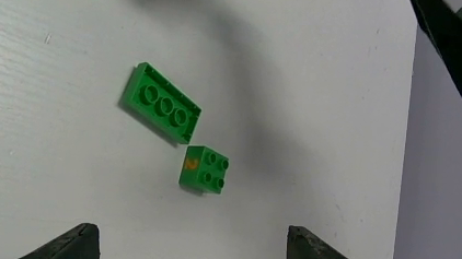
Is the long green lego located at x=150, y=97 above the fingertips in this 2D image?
Yes.
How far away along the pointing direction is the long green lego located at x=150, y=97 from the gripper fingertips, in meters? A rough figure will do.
Roughly 0.17 m ahead of the tips.
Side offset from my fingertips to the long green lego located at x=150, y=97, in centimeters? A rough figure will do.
Approximately 4 cm to the left.
